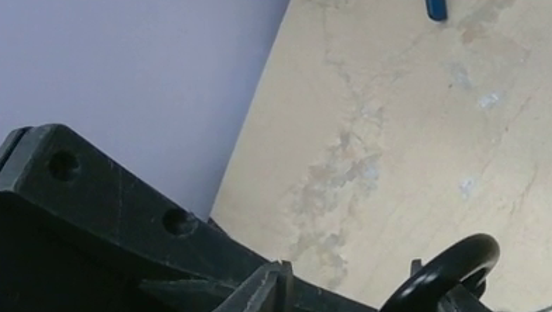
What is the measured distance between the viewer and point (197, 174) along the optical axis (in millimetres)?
781

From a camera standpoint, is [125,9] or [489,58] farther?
[125,9]

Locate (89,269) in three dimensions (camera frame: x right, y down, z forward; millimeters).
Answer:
(-51, 31, 178)

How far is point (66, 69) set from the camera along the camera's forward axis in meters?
0.66

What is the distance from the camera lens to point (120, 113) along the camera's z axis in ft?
2.31

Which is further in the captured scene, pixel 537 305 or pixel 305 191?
pixel 305 191

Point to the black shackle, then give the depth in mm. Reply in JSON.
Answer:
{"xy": [443, 277], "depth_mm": 114}

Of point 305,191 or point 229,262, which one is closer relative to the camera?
point 229,262

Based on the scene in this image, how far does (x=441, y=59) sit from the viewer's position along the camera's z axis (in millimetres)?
509

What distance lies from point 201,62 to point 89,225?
1.918 feet

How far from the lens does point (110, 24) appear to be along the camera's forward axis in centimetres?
66.7

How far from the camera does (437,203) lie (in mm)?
484

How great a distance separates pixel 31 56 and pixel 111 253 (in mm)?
527

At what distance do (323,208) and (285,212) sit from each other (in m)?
0.06

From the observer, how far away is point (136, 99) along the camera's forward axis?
2.327ft

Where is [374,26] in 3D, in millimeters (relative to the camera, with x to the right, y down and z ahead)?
(96, -127, 587)

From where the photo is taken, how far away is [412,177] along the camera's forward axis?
0.51 m

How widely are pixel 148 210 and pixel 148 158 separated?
58.2 centimetres
